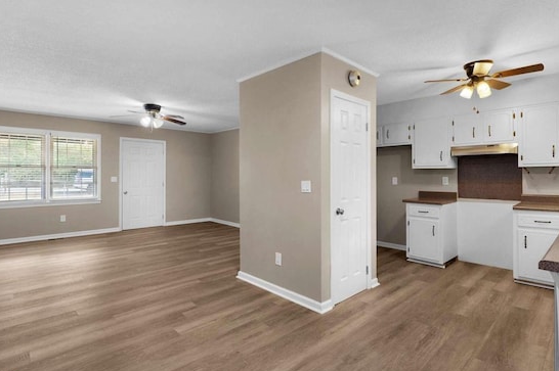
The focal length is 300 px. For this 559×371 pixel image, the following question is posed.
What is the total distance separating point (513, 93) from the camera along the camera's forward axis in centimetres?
382

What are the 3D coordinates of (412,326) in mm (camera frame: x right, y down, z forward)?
(1131, 1202, 2616)

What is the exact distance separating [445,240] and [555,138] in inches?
69.6

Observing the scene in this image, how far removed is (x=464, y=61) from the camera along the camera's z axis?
125 inches

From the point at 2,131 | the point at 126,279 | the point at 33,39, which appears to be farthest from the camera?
the point at 2,131

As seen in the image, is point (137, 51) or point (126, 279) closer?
point (137, 51)

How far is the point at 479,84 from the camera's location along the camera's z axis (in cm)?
313

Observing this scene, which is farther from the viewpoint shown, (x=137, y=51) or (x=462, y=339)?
(x=137, y=51)

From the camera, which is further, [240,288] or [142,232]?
[142,232]

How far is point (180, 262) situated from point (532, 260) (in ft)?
14.9

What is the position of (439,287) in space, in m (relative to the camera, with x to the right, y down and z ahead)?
(1.82, 1.16, 3.47)

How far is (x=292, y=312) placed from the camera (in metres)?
2.91

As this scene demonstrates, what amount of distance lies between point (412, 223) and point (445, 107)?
1774mm

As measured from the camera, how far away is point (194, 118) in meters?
6.47

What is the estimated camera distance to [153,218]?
25.1 feet

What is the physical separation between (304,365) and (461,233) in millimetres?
3519

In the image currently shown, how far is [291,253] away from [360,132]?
5.01ft

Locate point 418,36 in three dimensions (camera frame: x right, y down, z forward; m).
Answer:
(1.22, -1.31, 2.61)

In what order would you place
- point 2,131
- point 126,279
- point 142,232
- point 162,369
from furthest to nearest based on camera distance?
point 142,232, point 2,131, point 126,279, point 162,369

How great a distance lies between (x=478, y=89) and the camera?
315 cm

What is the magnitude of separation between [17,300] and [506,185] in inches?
237

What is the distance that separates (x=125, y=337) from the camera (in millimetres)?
2510

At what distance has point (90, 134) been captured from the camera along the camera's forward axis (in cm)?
655
